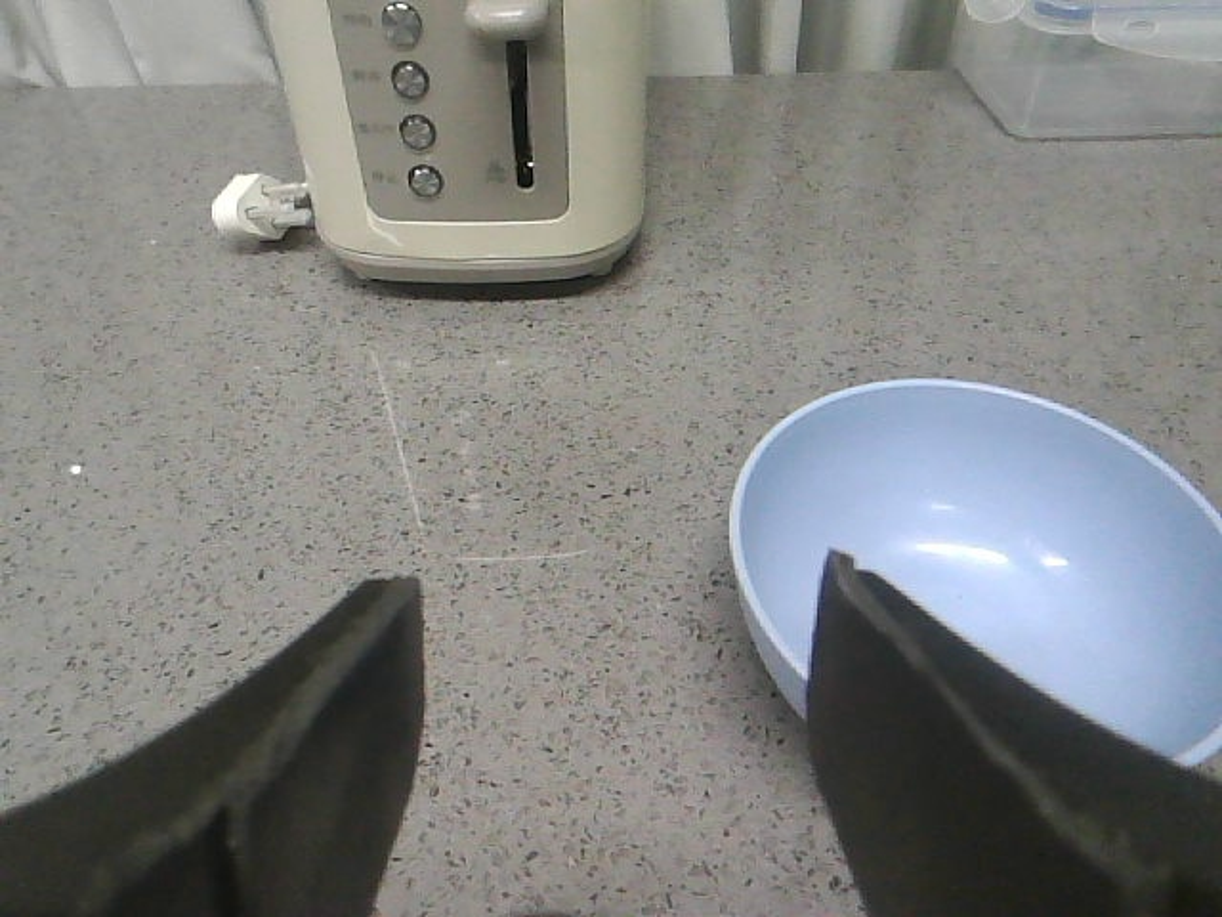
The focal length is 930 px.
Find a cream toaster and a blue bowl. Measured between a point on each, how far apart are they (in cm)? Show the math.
Cream toaster: pixel (480, 132), depth ≈ 36.3 cm
Blue bowl: pixel (993, 537), depth ≈ 30.2 cm
Gap in the image plane ≈ 22.8 cm
Depth gap = 36.3 − 30.2 = 6.1 cm
Distance = √(gap in the image plane² + depth gap²) = √(22.8² + 6.1²) = 23.6 cm
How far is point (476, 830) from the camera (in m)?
0.248
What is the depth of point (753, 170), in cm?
51.2
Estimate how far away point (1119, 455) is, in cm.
27.5
